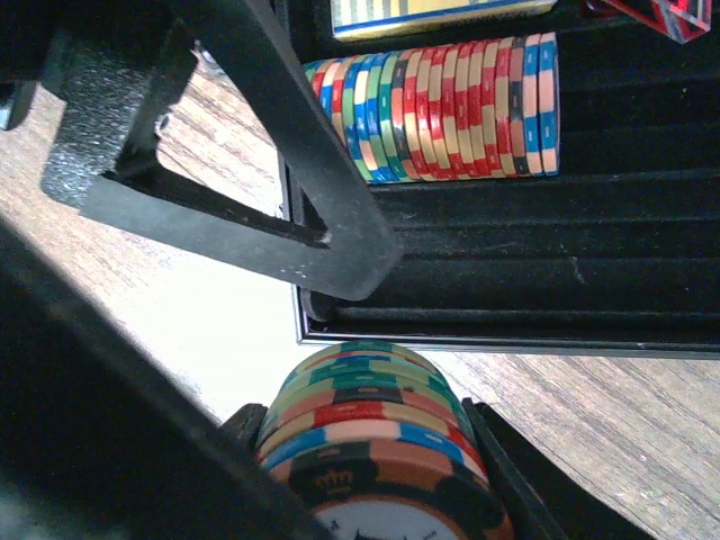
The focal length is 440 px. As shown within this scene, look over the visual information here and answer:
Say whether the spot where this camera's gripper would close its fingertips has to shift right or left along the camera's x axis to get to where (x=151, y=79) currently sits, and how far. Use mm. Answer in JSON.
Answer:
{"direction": "left", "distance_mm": 40}

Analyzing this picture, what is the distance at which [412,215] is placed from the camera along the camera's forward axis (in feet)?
0.535

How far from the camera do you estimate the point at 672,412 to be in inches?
6.51

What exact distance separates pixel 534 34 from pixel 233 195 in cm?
12.7

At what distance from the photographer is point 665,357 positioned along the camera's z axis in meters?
0.131

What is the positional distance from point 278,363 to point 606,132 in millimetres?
159

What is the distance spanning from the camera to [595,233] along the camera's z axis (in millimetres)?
152

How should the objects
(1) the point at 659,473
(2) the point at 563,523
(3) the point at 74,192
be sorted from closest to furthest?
(2) the point at 563,523 < (3) the point at 74,192 < (1) the point at 659,473

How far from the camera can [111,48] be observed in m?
0.080

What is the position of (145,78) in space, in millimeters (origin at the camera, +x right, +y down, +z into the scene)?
(-40, -36, 81)

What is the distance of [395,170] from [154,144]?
0.219 ft

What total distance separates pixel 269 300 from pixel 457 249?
3.35 inches

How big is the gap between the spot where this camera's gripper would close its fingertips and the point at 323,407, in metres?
0.032

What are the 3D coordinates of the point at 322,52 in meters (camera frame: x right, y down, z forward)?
(-0.011, -0.070, 0.140)

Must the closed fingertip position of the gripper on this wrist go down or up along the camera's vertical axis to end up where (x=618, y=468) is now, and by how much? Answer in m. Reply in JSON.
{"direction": "down", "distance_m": 0.046}

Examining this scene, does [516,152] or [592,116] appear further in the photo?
[592,116]

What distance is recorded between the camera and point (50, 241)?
0.218 metres

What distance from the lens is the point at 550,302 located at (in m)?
0.155

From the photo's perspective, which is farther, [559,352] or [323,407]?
[559,352]

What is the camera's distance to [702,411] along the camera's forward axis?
163 millimetres

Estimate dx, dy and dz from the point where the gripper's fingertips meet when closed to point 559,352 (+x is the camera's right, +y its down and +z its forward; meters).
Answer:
(0.062, -0.008, 0.043)

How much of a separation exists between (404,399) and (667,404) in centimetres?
15.0

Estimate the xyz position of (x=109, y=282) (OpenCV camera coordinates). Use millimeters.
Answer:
(-122, 6, 214)

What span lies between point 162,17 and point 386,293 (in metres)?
0.114

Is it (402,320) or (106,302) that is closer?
(402,320)

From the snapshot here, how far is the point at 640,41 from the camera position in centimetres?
13.4

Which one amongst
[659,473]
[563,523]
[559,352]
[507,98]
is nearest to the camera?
[563,523]
